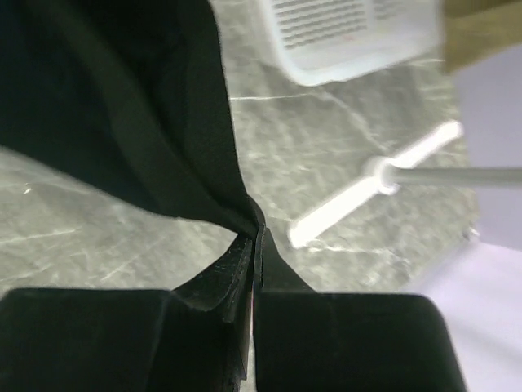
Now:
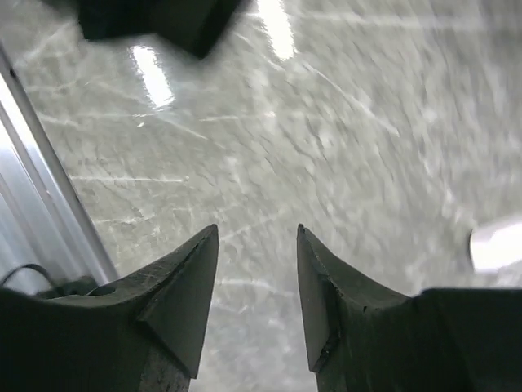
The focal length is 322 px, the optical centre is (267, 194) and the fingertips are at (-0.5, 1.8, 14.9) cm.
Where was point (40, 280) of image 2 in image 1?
out of view
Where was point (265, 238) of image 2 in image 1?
[152, 260]
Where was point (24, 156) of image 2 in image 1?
out of view
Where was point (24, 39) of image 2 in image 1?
out of view
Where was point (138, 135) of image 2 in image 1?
[25, 200]
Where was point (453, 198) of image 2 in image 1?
[274, 205]
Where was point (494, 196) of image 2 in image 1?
[297, 200]
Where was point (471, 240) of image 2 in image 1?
[288, 229]
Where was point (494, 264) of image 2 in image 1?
[305, 241]
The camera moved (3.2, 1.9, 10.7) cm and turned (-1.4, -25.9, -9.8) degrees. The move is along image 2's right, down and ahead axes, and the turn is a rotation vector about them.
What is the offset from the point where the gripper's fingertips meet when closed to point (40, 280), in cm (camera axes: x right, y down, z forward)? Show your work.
Same point in image 1: out of view, so can't triangulate
Estimated depth ≈ 28.0 cm
Right of the camera ≈ -20.0 cm
Down from the camera ≈ 7.6 cm
Offset = (right, down, depth) − fingertips = (-20.0, 7.6, 28.0) − (-0.5, 1.8, 14.9) = (-19.5, 5.8, 13.1) cm
Would closing now pinch that exact spot? no
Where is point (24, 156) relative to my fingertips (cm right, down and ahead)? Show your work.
Same point in image 1: out of view, so can't triangulate
Estimated depth ≈ 25.8 cm
Right of the camera ≈ -19.8 cm
Down from the camera ≈ -3.1 cm
Offset = (right, down, depth) − fingertips = (-19.8, -3.1, 25.8) − (-0.5, 1.8, 14.9) = (-19.3, -4.9, 10.9) cm
Would closing now pinch that exact spot? no
